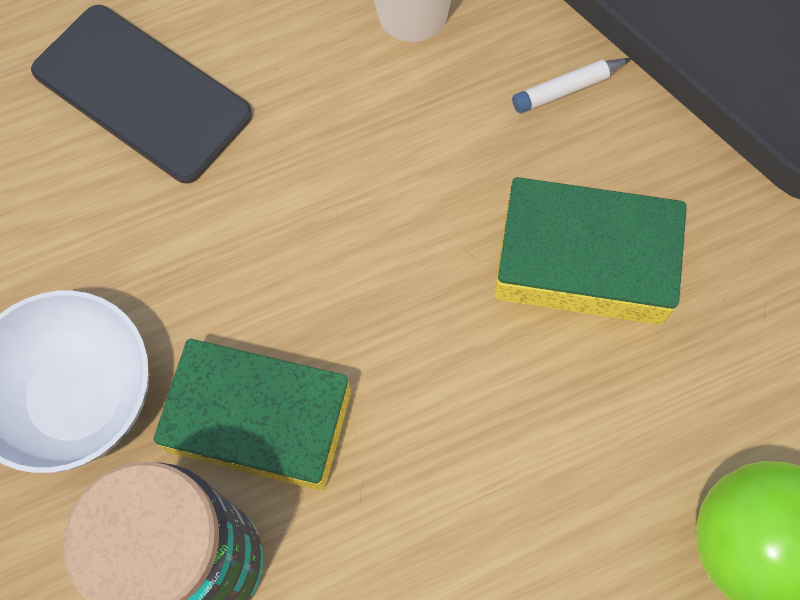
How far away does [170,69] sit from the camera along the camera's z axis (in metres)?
0.670

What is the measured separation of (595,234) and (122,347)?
0.976 feet

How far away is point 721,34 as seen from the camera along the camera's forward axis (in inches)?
26.68

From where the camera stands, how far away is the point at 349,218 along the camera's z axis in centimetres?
63.8

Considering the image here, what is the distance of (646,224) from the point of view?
59.2 centimetres

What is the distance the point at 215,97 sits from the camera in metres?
0.661

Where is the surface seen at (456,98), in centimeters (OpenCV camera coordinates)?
(3.9, -13.8, 66.7)

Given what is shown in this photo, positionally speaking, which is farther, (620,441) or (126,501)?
(620,441)

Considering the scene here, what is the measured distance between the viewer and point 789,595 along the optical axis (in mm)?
491

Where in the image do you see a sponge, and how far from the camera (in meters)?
[592, 251], 0.587 meters

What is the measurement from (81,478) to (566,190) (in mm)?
343

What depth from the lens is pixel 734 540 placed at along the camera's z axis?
50.0cm

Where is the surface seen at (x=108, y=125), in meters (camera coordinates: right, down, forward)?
(-0.197, -0.118, 0.656)

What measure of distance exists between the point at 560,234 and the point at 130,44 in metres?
0.329

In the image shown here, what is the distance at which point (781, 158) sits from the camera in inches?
24.38

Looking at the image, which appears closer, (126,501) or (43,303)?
(126,501)

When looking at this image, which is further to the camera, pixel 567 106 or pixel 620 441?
pixel 567 106

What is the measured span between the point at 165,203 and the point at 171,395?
145 millimetres
